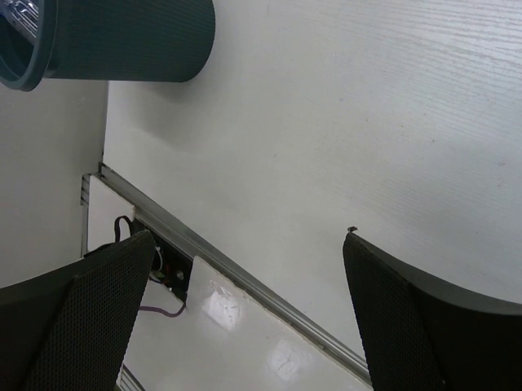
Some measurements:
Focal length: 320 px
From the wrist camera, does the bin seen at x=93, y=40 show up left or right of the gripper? left
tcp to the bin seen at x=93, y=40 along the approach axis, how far 26.7 centimetres
